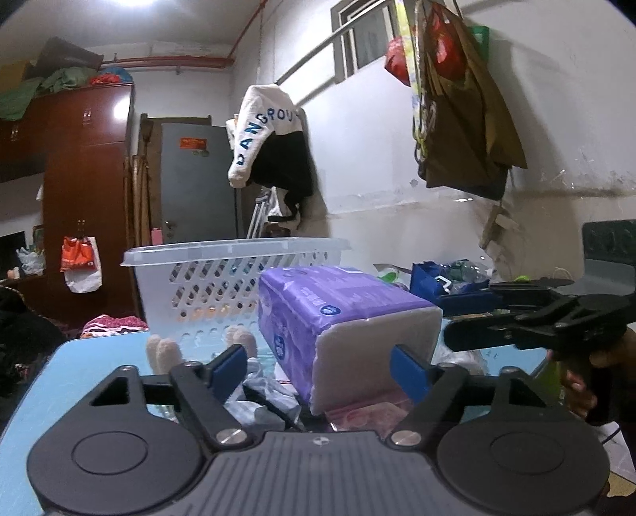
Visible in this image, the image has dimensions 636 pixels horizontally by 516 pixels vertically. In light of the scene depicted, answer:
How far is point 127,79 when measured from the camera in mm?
1800

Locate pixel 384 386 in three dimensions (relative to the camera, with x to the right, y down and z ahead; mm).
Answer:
(44, 70, 190)

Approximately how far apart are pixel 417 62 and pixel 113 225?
2306 mm

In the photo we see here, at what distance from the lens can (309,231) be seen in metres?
1.643

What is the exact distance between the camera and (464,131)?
1.966 feet

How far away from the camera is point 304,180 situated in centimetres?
149.3

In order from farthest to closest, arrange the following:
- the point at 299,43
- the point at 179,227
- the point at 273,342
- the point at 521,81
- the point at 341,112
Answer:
the point at 179,227
the point at 299,43
the point at 341,112
the point at 521,81
the point at 273,342

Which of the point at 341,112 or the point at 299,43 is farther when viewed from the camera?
the point at 299,43

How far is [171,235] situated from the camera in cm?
244.0

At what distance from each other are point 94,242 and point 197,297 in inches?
88.25

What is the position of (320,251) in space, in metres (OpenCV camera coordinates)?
(0.001, -0.037, 0.360)

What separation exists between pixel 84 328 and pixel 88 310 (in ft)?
3.866

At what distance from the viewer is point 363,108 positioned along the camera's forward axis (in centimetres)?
114.7

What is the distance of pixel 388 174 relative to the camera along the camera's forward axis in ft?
3.598

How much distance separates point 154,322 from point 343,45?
5.377ft

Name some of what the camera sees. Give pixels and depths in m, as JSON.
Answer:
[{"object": "purple tissue pack", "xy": [338, 318], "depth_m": 0.163}, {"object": "pink packet", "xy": [366, 413], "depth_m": 0.174}, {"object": "white perforated basket", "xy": [223, 286], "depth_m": 0.309}, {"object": "light blue table", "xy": [80, 377], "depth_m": 0.235}]

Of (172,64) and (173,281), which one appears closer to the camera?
(173,281)

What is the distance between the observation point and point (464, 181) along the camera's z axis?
64.2 cm
